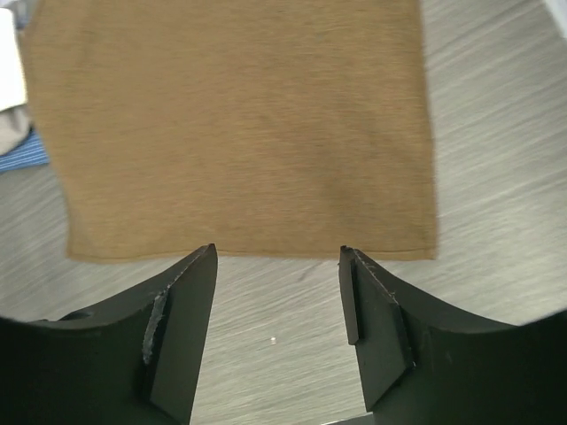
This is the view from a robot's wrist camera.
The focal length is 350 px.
> Which sits further from the lens, the spot at pixel (297, 229) or the spot at pixel (190, 294)?
the spot at pixel (297, 229)
> What's the depth to the spot at pixel (6, 147)?
46.9 cm
> What's the distance from my viewpoint to the spot at pixel (216, 14)?
37.6 cm
> Is the spot at pixel (260, 343) nearer than 20 cm to the camera or not?
no
> What's the spatial distance between the spot at pixel (260, 343) and the spot at pixel (216, 14)?
36.2 cm
> Between the spot at pixel (63, 123) and the spot at pixel (190, 294), how far is it?
43.3 cm
> Is the gap between the camera and the spot at pixel (244, 376) smaller than 70 cm?
yes
